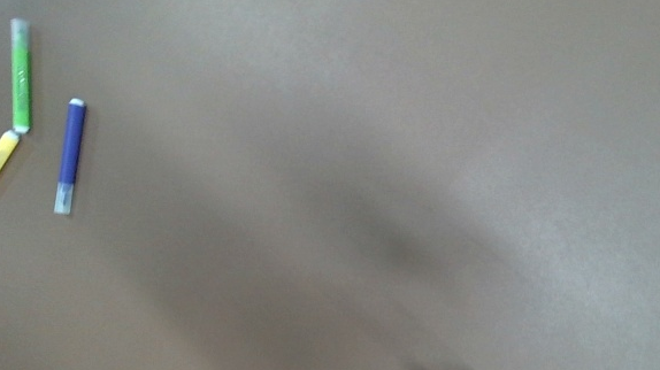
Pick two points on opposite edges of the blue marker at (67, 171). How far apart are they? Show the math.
Actual size ≈ 13.4 cm
Edge pixels: (61, 214), (78, 99)
Size in the image = √((78 − 61)² + (214 − 99)²) = 116 px
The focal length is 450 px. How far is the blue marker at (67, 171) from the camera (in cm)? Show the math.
Distance from the camera = focal length × actual size ÷ size in the image = 450 × 13.4 ÷ 116 = 52.0 cm
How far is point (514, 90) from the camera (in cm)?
37.9
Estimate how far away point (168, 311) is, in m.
0.484
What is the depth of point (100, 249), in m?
0.511
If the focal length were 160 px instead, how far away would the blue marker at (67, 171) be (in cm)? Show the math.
Distance from the camera = focal length × actual size ÷ size in the image = 160 × 13.4 ÷ 116 = 18.5 cm
